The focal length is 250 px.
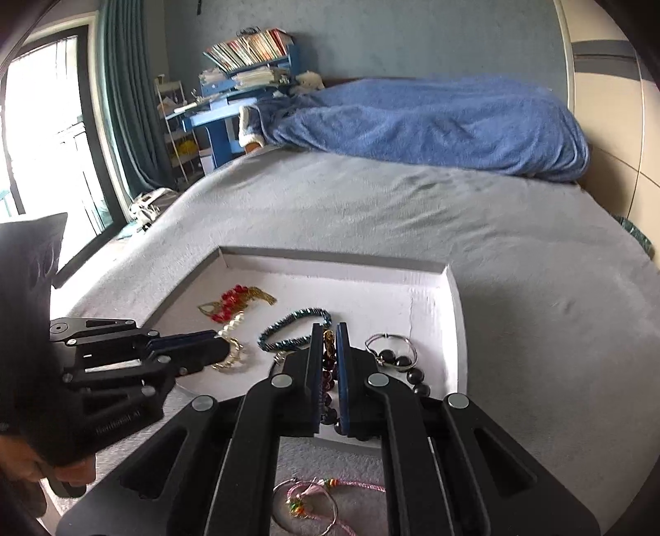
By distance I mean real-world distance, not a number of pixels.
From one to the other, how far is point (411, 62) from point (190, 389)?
1.806m

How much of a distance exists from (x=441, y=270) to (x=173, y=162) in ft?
7.384

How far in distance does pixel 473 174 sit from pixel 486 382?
67.1 centimetres

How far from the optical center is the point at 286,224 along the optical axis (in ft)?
1.450

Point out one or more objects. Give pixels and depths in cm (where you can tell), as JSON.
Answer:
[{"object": "white shallow tray", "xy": [330, 268], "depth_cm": 29.2}, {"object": "blue desk", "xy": [231, 107], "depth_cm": 120.3}, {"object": "pink cord bracelet", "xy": [314, 493]}, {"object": "dark red bead bracelet", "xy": [328, 373]}]

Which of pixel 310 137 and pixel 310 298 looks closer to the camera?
pixel 310 298

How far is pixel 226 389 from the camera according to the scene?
0.196 metres

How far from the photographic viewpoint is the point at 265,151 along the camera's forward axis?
85.7cm

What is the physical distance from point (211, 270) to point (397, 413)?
0.309 m

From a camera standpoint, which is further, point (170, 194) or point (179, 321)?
point (170, 194)

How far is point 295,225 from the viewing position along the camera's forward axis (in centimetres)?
43.6

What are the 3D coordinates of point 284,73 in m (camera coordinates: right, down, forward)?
(-0.234, -1.087, 1.077)

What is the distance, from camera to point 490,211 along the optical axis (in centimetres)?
42.2

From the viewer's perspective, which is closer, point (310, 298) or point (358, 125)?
point (310, 298)

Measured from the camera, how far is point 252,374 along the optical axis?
0.207 m

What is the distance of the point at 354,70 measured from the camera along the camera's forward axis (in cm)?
125.7

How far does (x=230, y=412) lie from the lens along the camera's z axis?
6.8 centimetres

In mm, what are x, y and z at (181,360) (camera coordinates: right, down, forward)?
(-86, 53, 126)
